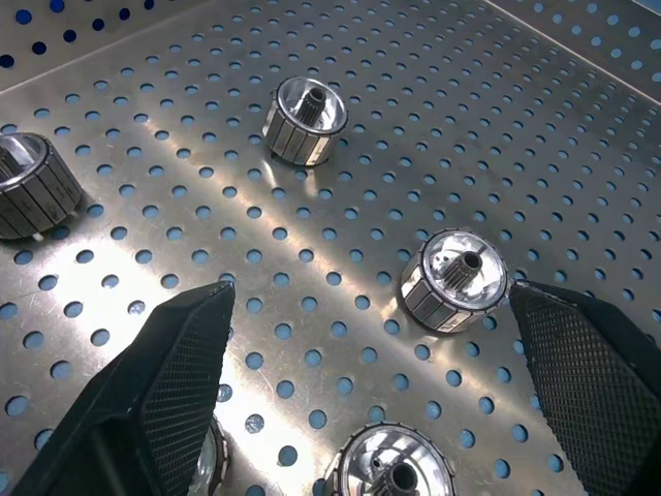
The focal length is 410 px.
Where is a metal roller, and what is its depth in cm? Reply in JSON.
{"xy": [39, 190], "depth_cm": 15.1}
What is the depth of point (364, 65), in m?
0.264
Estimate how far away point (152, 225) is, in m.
0.179
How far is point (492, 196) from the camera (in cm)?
23.4
